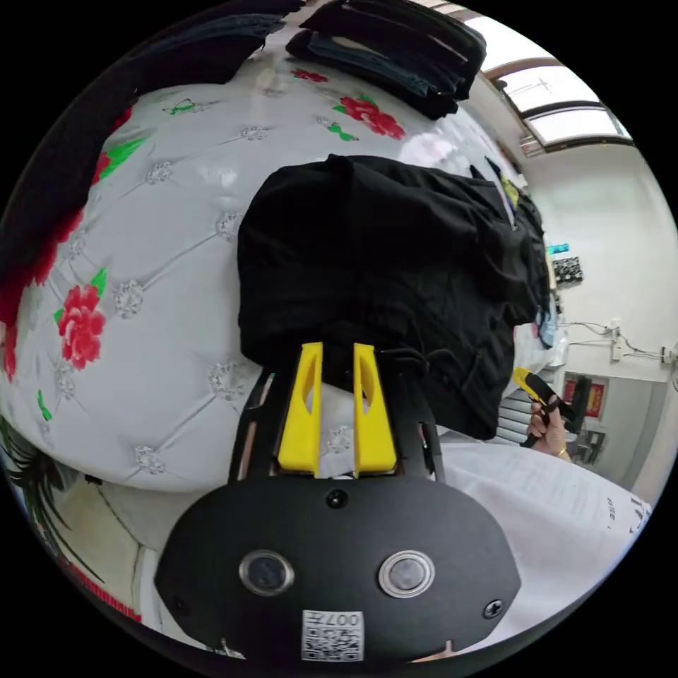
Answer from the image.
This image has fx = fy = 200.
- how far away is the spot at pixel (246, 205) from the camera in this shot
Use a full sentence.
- The distance from the camera to the spot at pixel (246, 205) is 14.2 centimetres.
